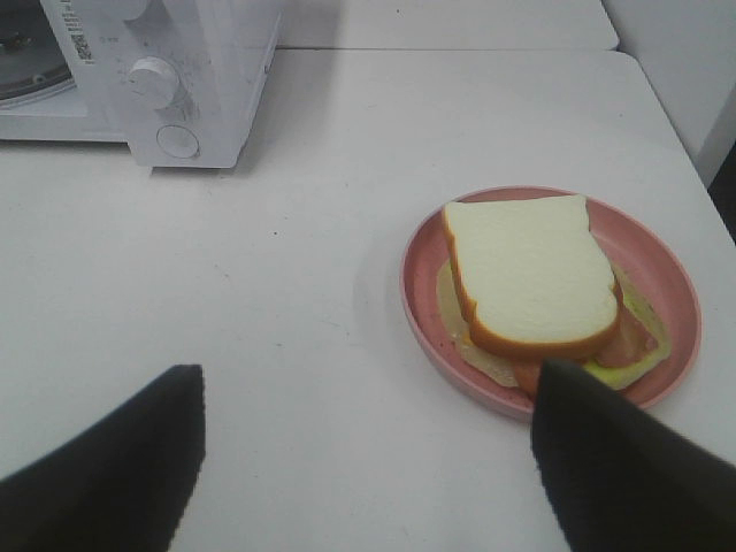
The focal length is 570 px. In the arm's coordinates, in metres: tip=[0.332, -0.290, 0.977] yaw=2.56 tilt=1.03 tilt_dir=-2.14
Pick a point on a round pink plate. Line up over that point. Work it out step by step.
Round pink plate: at (667, 277)
Where the gripper would land: below the picture
Error right in the picture ≈ 0.222 m
Error up in the picture ≈ 0.197 m
Picture right, in the arm's axes = (cos(yaw), sin(yaw)) = (cos(2.56), sin(2.56)) = (-0.836, 0.549)
Picture up, in the arm's axes = (-sin(yaw), cos(yaw)) = (-0.549, -0.836)
Move = error right · picture right + error up · picture up = 0.222 · (-0.836, 0.549) + 0.197 · (-0.549, -0.836) = (-0.294, -0.043) m
New position = tip + move = (0.332, -0.290) + (-0.294, -0.043) = (0.038, -0.333) m
Distance to move = √((-0.294)² + (-0.043)²) = 0.297 m
Lined up before the move (within 0.02 m)? 0.297 ≥ 0.02, so no
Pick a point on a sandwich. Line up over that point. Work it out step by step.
Sandwich: at (529, 277)
Where the gripper would land: below the picture
Error right in the picture ≈ 0.110 m
Error up in the picture ≈ 0.174 m
Picture right, in the arm's axes = (cos(yaw), sin(yaw)) = (cos(2.56), sin(2.56)) = (-0.836, 0.549)
Picture up, in the arm's axes = (-sin(yaw), cos(yaw)) = (-0.549, -0.836)
Move = error right · picture right + error up · picture up = 0.110 · (-0.836, 0.549) + 0.174 · (-0.549, -0.836) = (-0.187, -0.085) m
New position = tip + move = (0.332, -0.290) + (-0.187, -0.085) = (0.145, -0.375) m
Distance to move = √((-0.187)² + (-0.085)²) = 0.205 m
Lined up before the move (within 0.02 m)? 0.205 ≥ 0.02, so no
